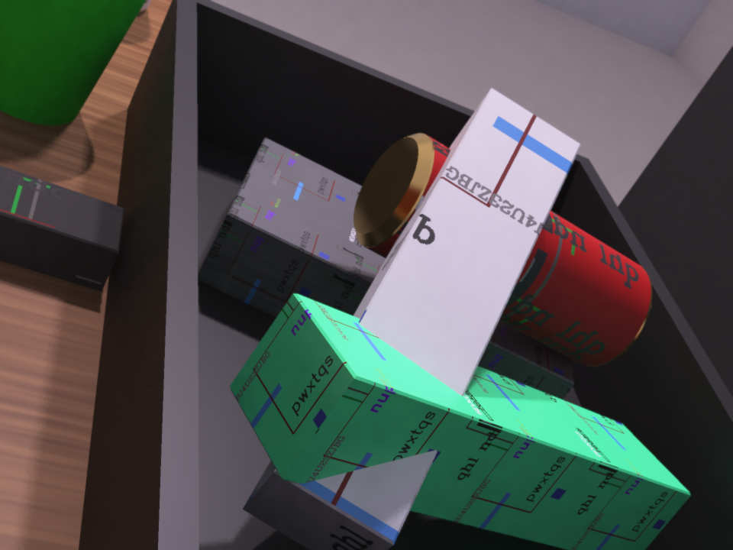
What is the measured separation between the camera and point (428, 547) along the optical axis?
40.7 cm

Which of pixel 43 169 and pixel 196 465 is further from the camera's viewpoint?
pixel 43 169

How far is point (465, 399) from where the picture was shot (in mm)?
352

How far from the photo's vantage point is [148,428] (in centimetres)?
29.8

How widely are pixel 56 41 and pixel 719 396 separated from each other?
339mm

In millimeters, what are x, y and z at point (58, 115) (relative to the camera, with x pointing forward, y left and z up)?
(525, 152, 79)

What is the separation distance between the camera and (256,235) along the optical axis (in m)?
0.460

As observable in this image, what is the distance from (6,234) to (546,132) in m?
0.217

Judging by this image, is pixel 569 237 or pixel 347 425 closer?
pixel 347 425

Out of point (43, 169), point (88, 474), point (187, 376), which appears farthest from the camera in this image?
point (43, 169)

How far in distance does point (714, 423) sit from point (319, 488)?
21.2 cm

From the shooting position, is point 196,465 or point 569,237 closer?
point 196,465

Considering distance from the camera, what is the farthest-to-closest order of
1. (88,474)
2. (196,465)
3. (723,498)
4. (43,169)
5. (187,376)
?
(43,169) → (723,498) → (88,474) → (187,376) → (196,465)

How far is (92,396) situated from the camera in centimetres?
39.1

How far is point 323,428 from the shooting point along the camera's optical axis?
1.024ft

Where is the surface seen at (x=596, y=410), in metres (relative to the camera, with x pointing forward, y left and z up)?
(0.535, -0.116, -0.068)

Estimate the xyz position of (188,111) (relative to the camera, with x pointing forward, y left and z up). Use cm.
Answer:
(43.8, 7.3, 6.8)

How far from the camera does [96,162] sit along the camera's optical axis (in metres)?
0.520

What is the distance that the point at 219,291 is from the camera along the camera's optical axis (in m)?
0.477

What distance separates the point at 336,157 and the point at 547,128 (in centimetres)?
20.0

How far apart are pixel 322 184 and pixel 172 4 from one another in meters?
0.122

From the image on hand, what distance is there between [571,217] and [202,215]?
0.720 ft

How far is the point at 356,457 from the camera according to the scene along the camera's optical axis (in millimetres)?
325
